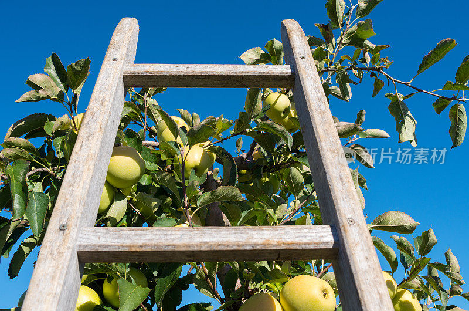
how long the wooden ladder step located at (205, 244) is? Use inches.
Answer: 11.4
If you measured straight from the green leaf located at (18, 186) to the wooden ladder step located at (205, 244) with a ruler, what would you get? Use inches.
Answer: 12.5
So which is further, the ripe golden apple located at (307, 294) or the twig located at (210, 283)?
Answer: twig
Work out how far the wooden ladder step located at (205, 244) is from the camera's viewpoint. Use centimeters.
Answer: 57.2
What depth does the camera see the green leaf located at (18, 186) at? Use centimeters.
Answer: 72.6
